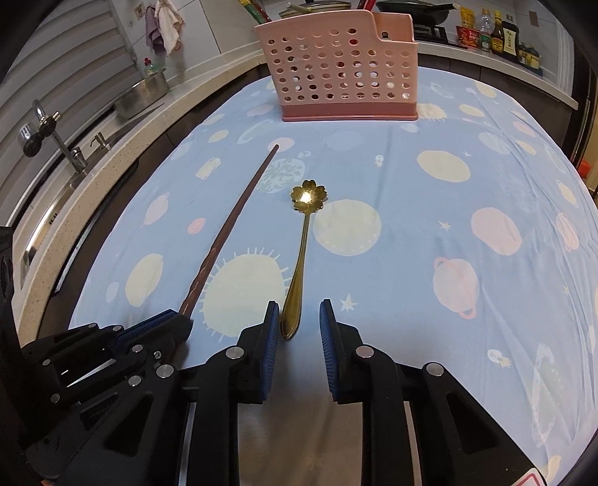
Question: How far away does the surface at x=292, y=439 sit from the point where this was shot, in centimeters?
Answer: 9.3cm

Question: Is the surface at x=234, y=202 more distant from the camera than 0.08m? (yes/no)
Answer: yes

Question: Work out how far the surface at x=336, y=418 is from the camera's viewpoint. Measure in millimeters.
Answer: 96mm

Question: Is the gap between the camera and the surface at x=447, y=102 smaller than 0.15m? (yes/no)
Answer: no

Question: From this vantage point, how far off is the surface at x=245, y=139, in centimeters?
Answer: 26.9cm

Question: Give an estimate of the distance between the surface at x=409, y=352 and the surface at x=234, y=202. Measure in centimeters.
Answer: 18.0cm

